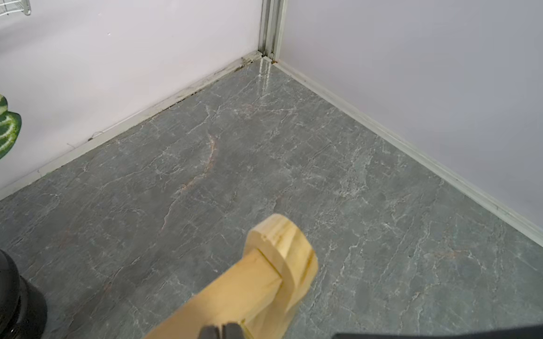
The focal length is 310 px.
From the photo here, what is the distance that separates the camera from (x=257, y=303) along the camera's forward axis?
0.378 feet

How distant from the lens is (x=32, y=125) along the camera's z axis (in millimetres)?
416

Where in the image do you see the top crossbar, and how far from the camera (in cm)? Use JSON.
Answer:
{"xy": [198, 311], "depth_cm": 10.7}

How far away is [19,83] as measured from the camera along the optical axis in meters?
0.373

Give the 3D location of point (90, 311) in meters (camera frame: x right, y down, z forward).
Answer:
(-0.213, 0.157, 0.340)

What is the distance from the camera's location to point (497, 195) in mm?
532

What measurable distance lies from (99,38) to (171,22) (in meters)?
0.128

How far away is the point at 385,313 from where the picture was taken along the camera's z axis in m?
0.400

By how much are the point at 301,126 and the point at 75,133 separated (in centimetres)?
38.7

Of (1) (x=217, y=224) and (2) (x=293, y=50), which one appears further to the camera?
(2) (x=293, y=50)

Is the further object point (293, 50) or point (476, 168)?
point (293, 50)

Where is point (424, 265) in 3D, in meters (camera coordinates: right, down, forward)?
(0.186, 0.113, 0.445)

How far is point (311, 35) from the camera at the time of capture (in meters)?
0.642

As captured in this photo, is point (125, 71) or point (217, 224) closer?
point (217, 224)

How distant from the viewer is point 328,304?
1.293ft

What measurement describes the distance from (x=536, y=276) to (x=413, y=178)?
171mm

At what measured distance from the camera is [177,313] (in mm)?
105

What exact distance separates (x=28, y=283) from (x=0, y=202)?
170 mm
